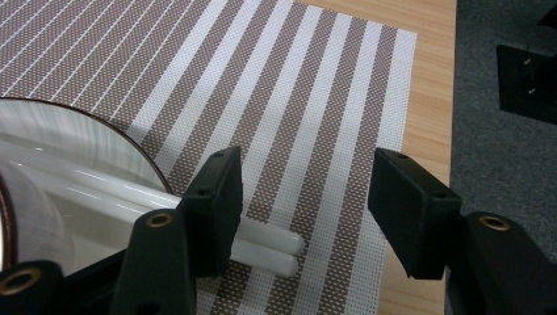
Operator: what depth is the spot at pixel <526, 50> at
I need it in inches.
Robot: Around 41.9 in.
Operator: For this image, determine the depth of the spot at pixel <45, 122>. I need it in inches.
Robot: Around 5.0 in.
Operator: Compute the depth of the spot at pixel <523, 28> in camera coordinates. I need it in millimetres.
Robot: Around 1118 mm.
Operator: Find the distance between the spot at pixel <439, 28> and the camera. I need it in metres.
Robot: Around 0.211 m.
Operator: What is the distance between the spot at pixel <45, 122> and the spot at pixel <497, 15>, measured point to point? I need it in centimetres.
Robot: Around 152.5 cm.
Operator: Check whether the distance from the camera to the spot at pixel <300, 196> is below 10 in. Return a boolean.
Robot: True
